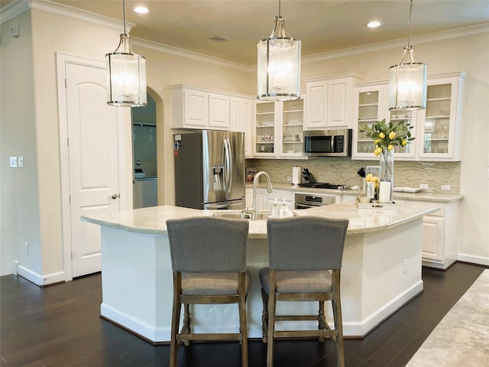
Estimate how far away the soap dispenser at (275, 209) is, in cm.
279.5
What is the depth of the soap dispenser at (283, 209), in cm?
279.0
